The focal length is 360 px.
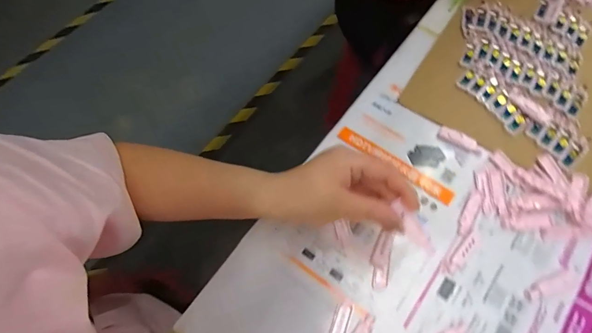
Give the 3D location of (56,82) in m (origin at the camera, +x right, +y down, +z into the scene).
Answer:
(-0.995, -0.349, 1.544)

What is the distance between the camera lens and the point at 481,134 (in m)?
0.44

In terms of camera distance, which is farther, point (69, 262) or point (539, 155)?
point (539, 155)

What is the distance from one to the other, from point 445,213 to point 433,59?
21.9 cm

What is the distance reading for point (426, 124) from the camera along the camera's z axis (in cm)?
44.9

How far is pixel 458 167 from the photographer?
0.42 meters

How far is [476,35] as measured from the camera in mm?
494

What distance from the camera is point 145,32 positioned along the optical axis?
60.31 inches

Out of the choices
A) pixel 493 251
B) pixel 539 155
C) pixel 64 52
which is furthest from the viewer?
pixel 64 52

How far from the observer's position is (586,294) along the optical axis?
0.35 meters

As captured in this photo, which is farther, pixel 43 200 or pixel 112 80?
pixel 112 80

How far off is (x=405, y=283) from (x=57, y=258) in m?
0.30

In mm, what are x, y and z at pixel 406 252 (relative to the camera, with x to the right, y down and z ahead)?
(119, 93, 376)

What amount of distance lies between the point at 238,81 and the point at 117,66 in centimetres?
51.3

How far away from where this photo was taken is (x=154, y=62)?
159.1 cm

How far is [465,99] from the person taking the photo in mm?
458

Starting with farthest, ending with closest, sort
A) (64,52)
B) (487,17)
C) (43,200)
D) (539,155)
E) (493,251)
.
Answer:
(64,52) → (487,17) → (539,155) → (493,251) → (43,200)

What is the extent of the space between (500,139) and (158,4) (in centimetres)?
148.2

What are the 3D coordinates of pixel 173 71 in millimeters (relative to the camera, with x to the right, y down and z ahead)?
(-541, -421, 1622)

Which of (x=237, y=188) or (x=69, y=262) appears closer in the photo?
(x=69, y=262)

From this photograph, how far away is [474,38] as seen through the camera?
492 mm

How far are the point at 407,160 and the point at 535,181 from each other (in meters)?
0.14

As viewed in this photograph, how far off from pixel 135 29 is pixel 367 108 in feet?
4.60
